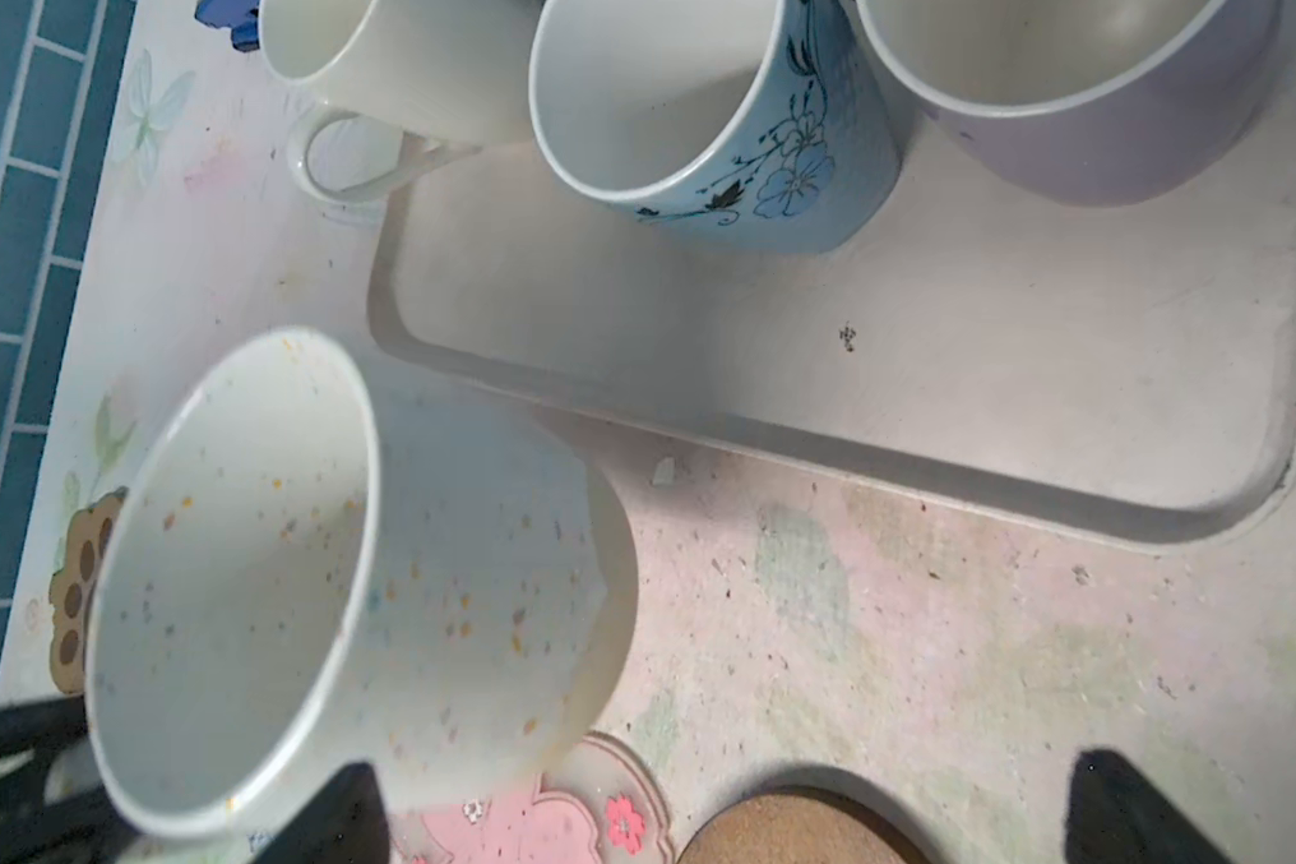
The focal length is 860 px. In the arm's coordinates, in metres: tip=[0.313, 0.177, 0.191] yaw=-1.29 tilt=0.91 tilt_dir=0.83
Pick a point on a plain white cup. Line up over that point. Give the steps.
Plain white cup: at (368, 573)
Spot straight below the gripper: (1073, 659)
Gap right in the picture ≈ -0.069 m
Gap up in the picture ≈ 0.023 m
Picture right, in the arm's axes = (cos(yaw), sin(yaw)) = (cos(-1.29), sin(-1.29)) = (0.277, -0.961)
Picture up, in the arm's axes = (-sin(yaw), cos(yaw)) = (0.961, 0.277)
Move = gap right × picture right + gap up × picture up = -0.069 × (0.277, -0.961) + 0.023 × (0.961, 0.277) = (0.003, 0.073) m
New position = tip + move = (0.313, 0.177) + (0.003, 0.073) = (0.316, 0.250) m
Length of the move = √(0.003² + 0.073²) = 0.073 m
Lined up already (within 0.02 m)? 0.073 ≥ 0.02, so no
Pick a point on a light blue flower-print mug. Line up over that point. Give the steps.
Light blue flower-print mug: at (699, 84)
Spot straight below the gripper: (1073, 659)
Gap right in the picture ≈ -0.089 m
Gap up in the picture ≈ 0.168 m
Picture right, in the arm's axes = (cos(yaw), sin(yaw)) = (cos(-1.29), sin(-1.29)) = (0.277, -0.961)
Picture up, in the arm's axes = (-sin(yaw), cos(yaw)) = (0.961, 0.277)
Move = gap right × picture right + gap up × picture up = -0.089 × (0.277, -0.961) + 0.168 × (0.961, 0.277) = (0.137, 0.132) m
New position = tip + move = (0.313, 0.177) + (0.137, 0.132) = (0.450, 0.309) m
Length of the move = √(0.137² + 0.132²) = 0.190 m
Lined up already (within 0.02 m)? 0.190 ≥ 0.02, so no
